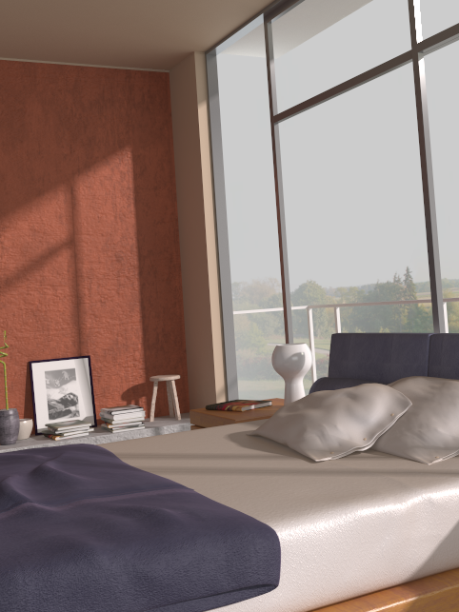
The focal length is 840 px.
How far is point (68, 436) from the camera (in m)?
6.149
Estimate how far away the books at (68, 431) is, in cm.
616.7
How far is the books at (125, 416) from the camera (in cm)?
635.4
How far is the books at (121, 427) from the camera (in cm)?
635.4
